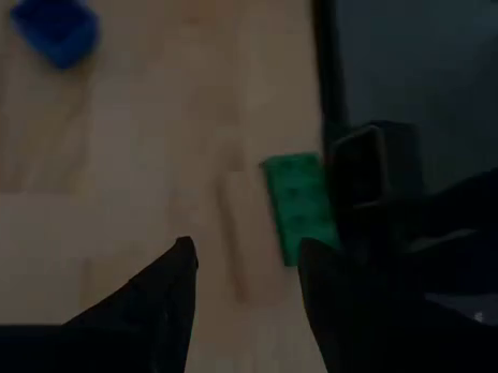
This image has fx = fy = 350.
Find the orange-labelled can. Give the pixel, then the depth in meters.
I don't see an orange-labelled can.

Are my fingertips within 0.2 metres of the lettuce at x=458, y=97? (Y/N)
No lettuce in view, so I can't say.

